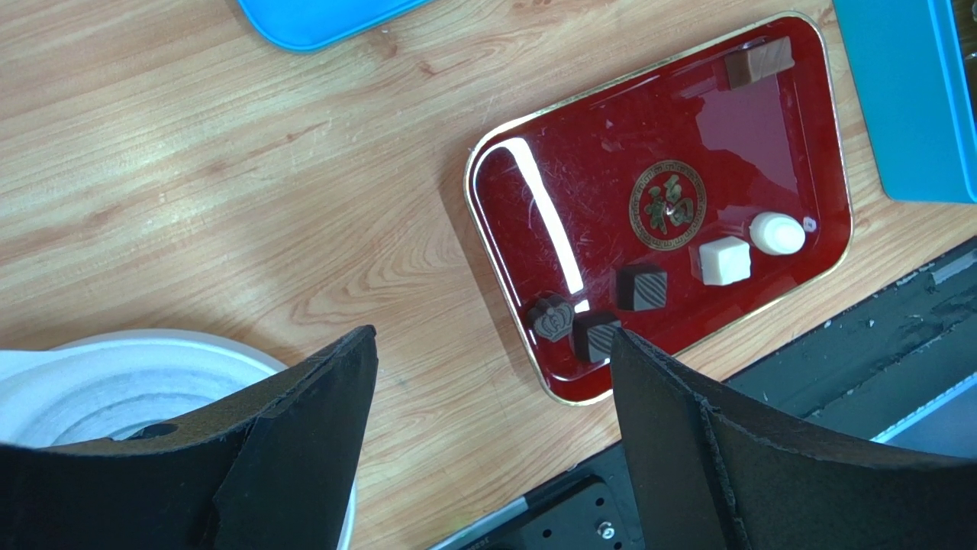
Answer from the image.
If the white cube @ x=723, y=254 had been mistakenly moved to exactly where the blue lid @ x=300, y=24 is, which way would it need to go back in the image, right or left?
right

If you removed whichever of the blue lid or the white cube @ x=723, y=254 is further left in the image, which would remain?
the white cube

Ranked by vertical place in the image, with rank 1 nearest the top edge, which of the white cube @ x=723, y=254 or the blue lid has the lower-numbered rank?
the blue lid

